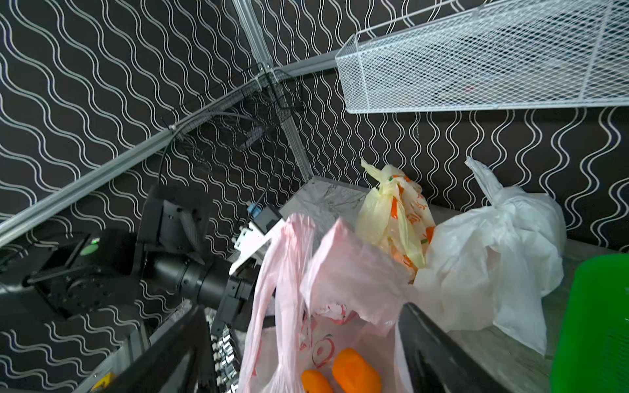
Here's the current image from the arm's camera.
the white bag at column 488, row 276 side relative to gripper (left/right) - right
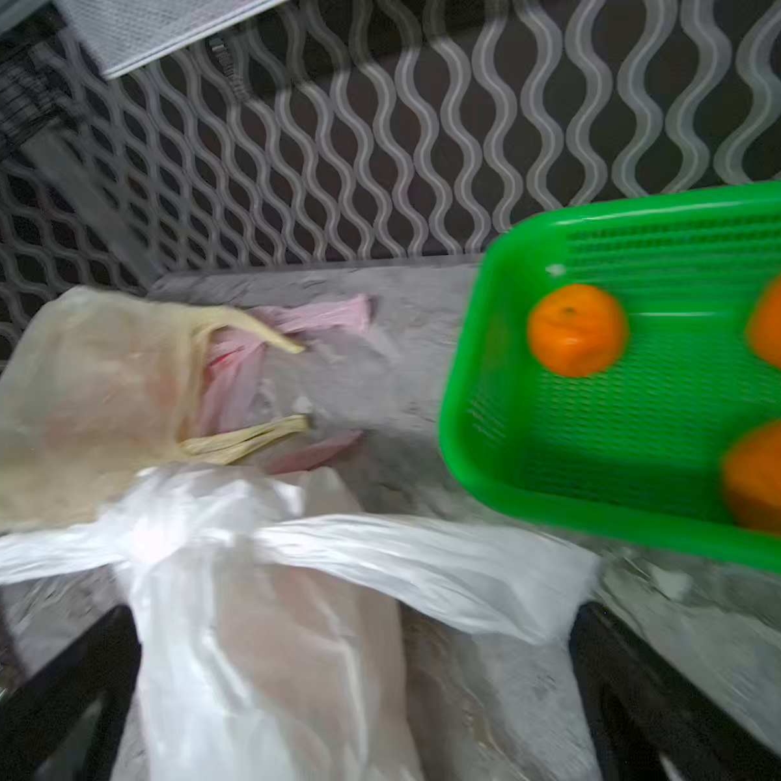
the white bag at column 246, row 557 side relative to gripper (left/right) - left
